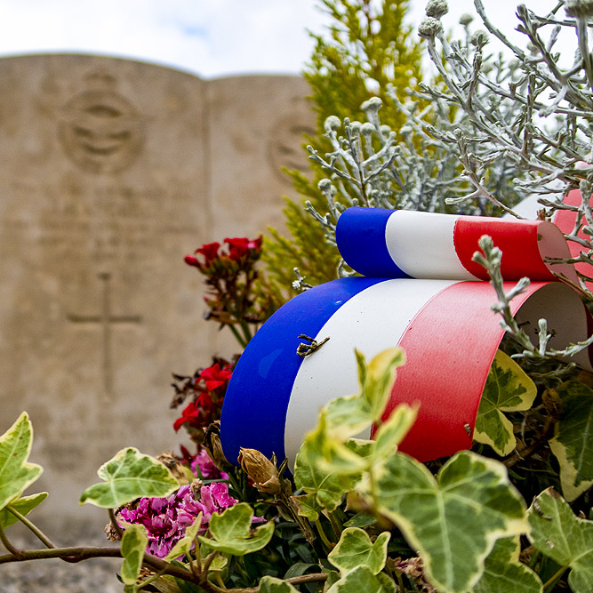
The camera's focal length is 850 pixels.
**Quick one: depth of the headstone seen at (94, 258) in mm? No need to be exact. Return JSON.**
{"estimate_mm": 1689}

